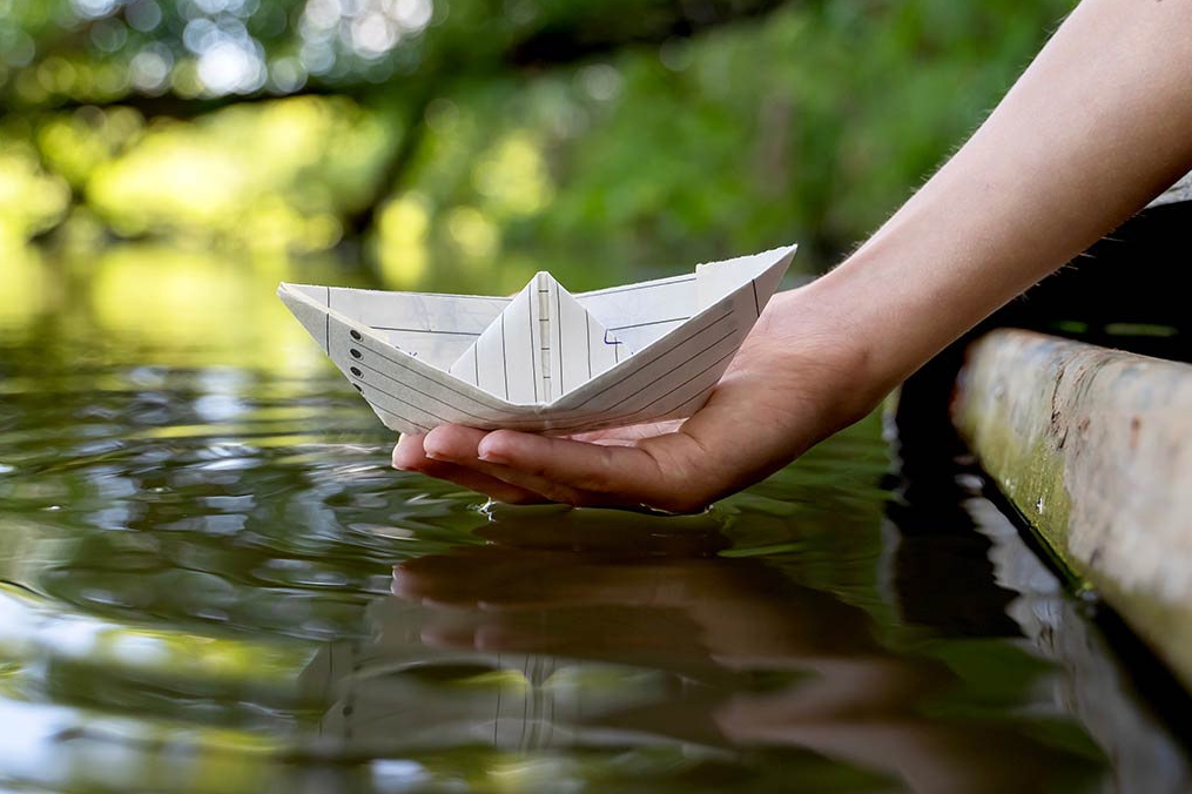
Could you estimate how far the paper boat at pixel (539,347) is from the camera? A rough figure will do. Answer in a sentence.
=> The estimated depth of the paper boat at pixel (539,347) from the camera is 66 centimetres.
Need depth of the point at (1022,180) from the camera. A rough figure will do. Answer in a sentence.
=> The distance between the lens and the point at (1022,180) is 64 centimetres.
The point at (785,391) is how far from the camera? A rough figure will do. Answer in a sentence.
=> Seen from the camera, the point at (785,391) lies at a depth of 65 centimetres.
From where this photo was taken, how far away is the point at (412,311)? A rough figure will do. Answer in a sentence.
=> The distance from the camera to the point at (412,311) is 68 centimetres.
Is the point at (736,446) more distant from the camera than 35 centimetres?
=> Yep.
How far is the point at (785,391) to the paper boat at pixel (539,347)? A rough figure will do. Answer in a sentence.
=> The straight-line distance between the point at (785,391) and the paper boat at pixel (539,347) is 8 centimetres.
